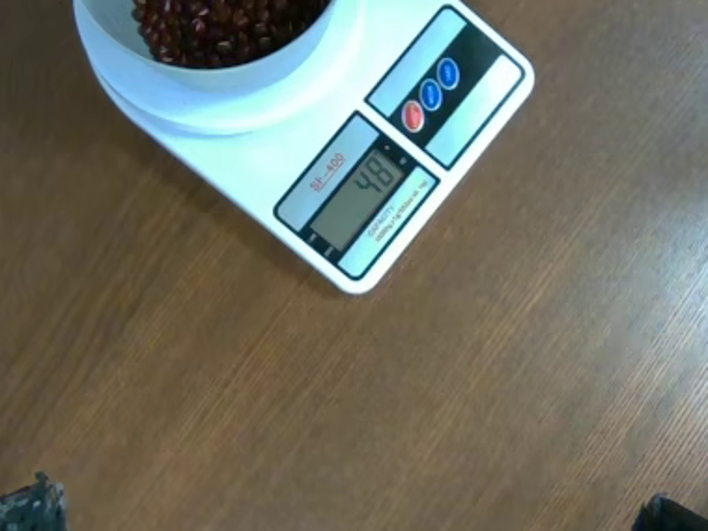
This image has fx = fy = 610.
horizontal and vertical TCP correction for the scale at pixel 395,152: 1.9 cm right; 1.0 cm up
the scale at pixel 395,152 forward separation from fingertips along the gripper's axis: 23.9 cm
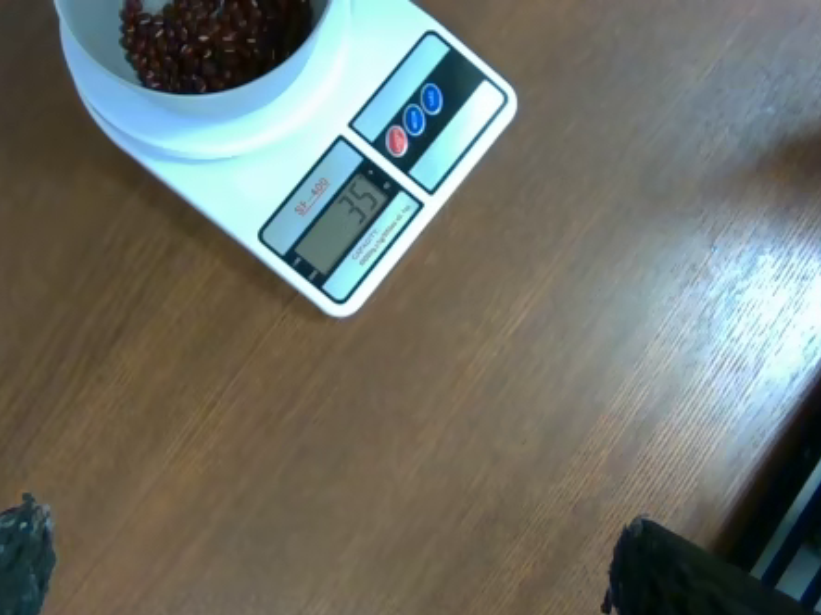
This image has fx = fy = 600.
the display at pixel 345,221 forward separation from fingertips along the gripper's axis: 22.6 cm
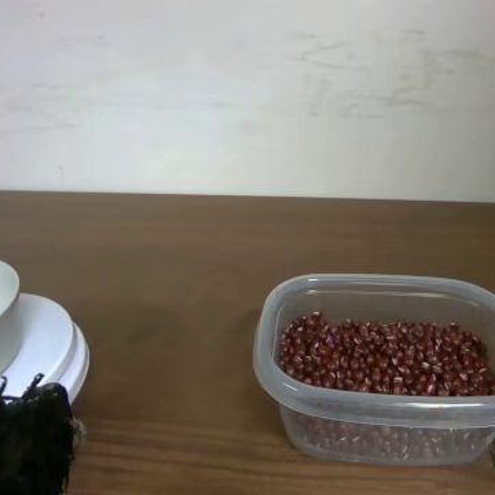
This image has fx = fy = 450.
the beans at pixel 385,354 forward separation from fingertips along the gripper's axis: 15.5 cm
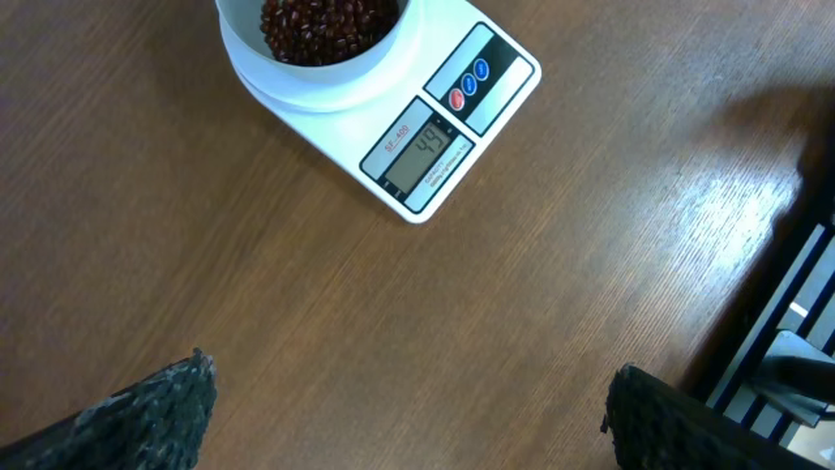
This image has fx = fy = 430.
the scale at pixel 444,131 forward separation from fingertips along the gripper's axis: 23.7 cm
